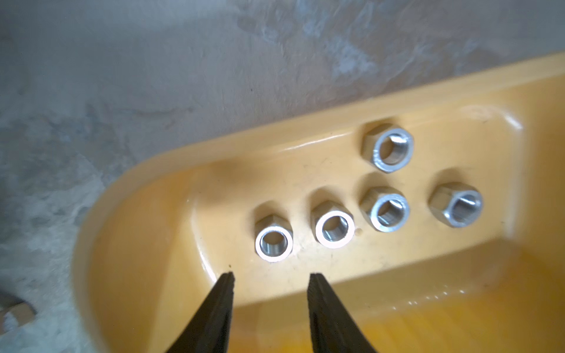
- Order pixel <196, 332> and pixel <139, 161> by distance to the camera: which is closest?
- Pixel <196, 332>
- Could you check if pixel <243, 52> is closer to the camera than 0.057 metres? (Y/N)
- N
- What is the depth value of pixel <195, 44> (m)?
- 0.099 metres
